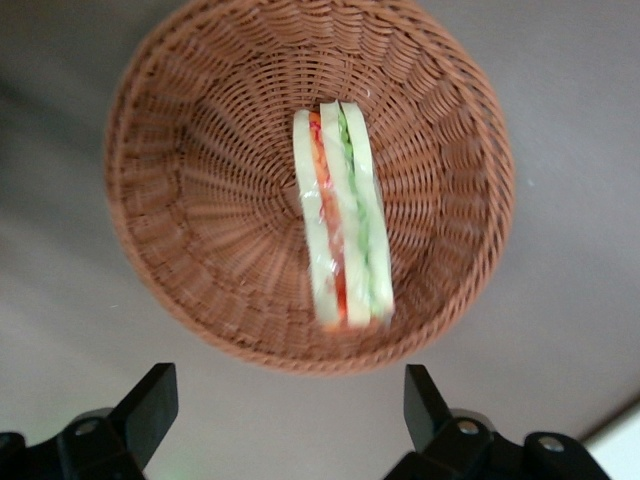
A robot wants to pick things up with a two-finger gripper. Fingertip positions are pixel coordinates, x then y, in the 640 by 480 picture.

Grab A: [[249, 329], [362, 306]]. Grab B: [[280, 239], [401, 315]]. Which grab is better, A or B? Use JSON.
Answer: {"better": "B", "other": "finger_hits_object"}

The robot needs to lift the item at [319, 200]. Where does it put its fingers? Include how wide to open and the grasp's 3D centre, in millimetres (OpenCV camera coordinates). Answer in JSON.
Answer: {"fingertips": [[296, 253], [403, 240]], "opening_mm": 66, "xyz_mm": [16, 1, 236]}

